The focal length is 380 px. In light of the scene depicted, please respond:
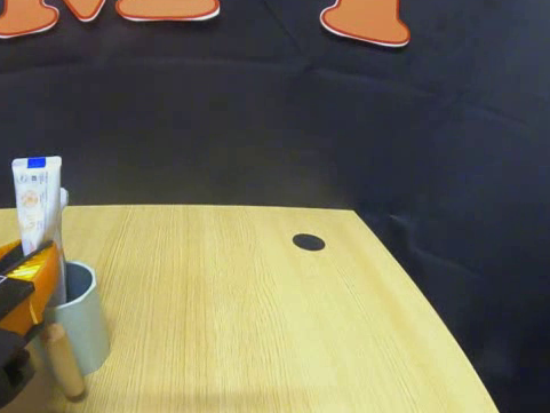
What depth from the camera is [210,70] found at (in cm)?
51.1

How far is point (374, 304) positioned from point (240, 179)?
1.054 feet

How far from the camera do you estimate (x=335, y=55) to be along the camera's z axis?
1.706 feet

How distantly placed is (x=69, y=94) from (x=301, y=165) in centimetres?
39.7

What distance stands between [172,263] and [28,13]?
499mm

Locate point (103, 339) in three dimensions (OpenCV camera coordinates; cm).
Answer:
(-15.5, 13.7, 28.8)

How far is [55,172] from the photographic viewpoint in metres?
0.219

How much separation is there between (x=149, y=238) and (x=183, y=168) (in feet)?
0.489

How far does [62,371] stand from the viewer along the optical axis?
0.713ft

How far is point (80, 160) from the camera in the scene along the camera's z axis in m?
0.552

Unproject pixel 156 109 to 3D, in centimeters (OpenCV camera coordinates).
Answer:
(-17.2, -17.7, 53.1)

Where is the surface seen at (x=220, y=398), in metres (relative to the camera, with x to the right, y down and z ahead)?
(-0.040, 0.187, 0.274)

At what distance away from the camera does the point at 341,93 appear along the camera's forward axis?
0.556m

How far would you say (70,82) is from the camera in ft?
1.562

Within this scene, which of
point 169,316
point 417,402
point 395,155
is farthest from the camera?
point 395,155

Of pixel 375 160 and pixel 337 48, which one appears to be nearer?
pixel 337 48

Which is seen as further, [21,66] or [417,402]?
[21,66]

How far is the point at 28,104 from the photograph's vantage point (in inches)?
18.78

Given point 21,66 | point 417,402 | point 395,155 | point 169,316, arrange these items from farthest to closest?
point 395,155, point 21,66, point 169,316, point 417,402

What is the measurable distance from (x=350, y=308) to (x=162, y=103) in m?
0.423

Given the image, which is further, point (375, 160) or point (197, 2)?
point (375, 160)

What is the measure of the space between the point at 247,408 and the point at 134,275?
0.255m

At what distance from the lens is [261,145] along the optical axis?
0.595 meters
